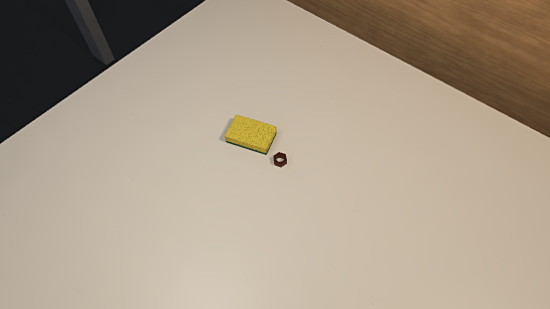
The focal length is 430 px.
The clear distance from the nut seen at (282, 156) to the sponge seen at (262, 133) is 2 centimetres.
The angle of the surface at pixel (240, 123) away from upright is 90°.
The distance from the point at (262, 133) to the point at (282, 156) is 6 centimetres.
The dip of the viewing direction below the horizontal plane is 58°.
